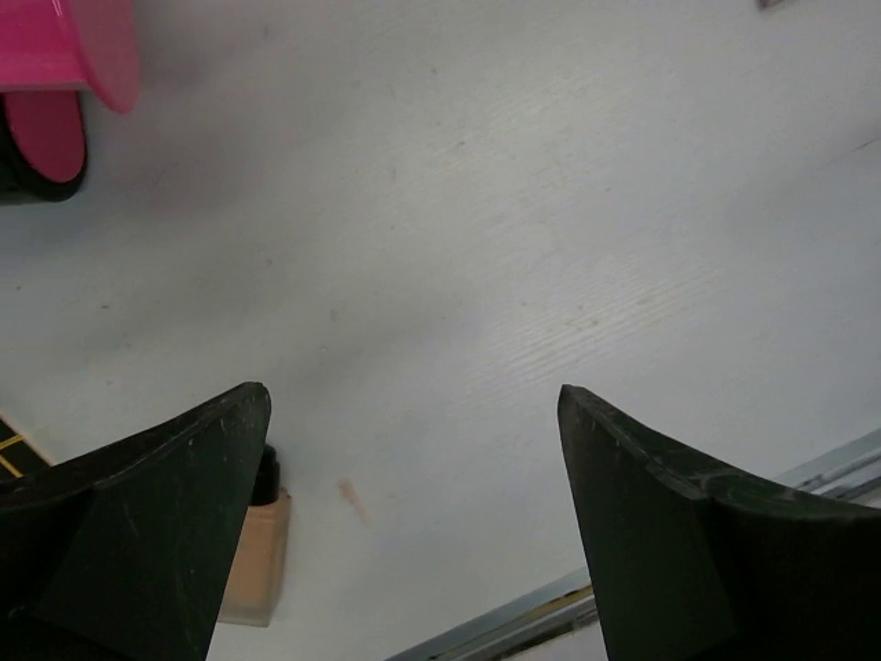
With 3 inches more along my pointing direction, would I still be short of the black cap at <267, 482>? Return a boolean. False
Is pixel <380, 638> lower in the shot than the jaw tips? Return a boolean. True
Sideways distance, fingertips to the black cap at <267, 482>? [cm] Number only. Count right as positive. -8.4
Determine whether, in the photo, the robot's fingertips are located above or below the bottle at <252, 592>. Above
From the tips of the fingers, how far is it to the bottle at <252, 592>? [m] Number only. 0.215
